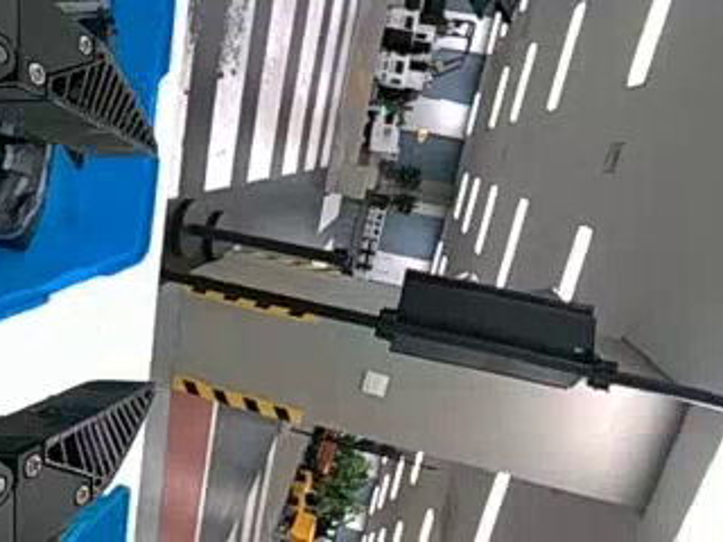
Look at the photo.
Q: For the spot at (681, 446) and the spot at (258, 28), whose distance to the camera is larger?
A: The spot at (258, 28) is more distant.
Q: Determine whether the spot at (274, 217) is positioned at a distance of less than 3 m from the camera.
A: no
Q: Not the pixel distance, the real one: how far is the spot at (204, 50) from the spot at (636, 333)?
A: Around 3.06 m.
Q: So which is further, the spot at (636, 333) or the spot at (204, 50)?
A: the spot at (636, 333)
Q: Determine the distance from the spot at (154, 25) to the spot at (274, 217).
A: That's roughly 4.08 m.
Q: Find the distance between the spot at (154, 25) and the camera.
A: Looks like 0.46 m.
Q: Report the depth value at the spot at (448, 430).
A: The camera is 2.73 m from the spot at (448, 430).
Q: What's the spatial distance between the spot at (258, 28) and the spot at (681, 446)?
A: The distance is about 3.29 m.
